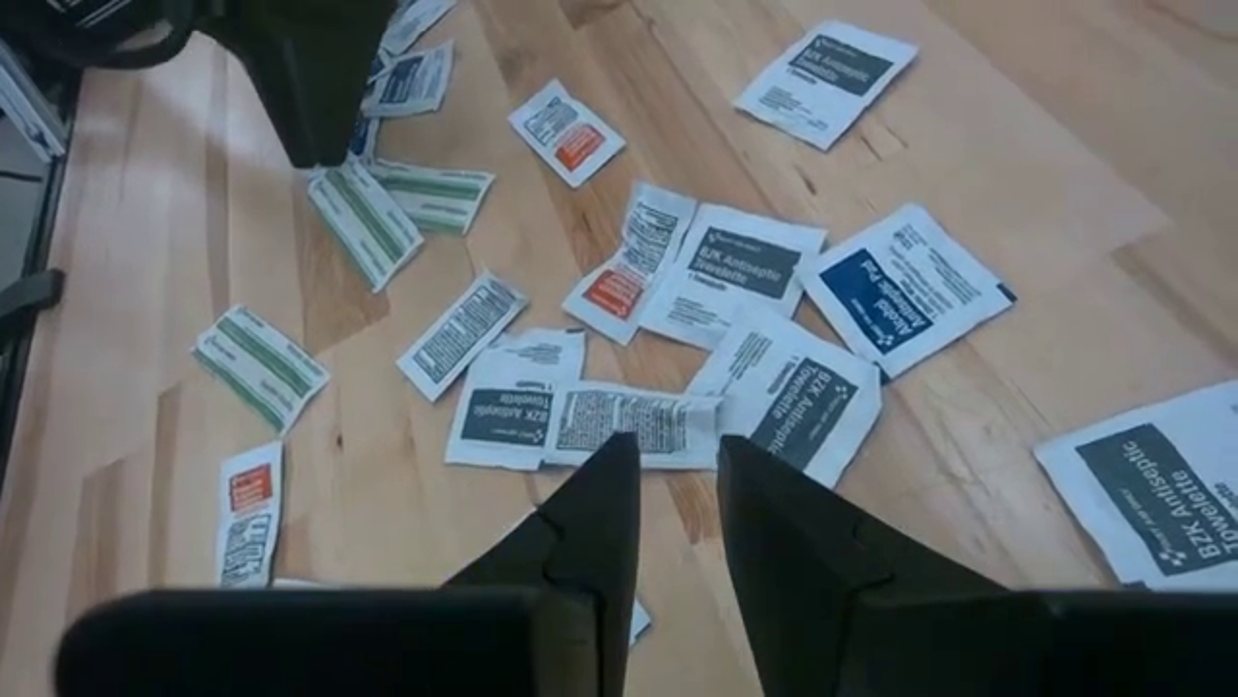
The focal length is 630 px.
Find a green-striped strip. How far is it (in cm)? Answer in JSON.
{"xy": [273, 361], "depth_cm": 29.2}
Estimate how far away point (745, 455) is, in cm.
9.6
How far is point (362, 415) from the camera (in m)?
0.261
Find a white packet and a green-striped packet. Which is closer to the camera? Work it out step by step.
White packet: at (904, 291), depth ≈ 20.7 cm
Green-striped packet: at (380, 239), depth ≈ 30.4 cm
Comparison: 20.7 < 30.4
Answer: white packet
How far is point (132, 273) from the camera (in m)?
0.364
